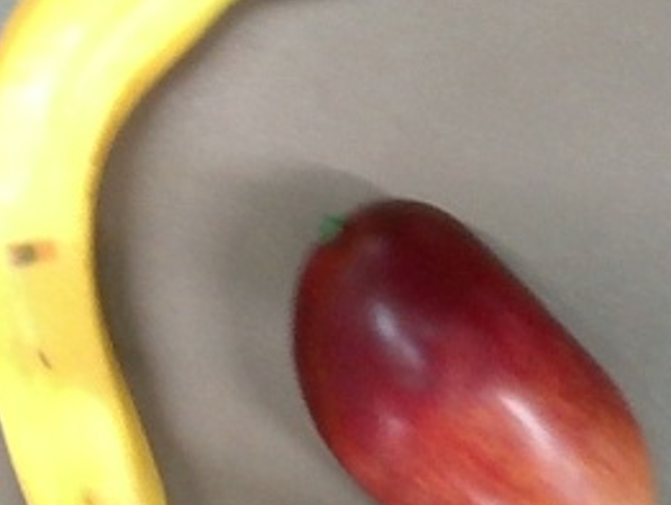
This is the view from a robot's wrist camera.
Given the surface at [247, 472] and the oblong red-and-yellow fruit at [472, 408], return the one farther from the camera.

surface at [247, 472]

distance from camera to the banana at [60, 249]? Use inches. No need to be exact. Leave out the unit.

10

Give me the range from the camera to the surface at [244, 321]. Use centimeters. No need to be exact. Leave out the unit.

28

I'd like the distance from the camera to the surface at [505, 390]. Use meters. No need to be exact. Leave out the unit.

0.23

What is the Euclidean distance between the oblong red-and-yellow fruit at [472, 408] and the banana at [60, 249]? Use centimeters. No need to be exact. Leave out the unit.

11

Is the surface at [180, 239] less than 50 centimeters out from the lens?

yes

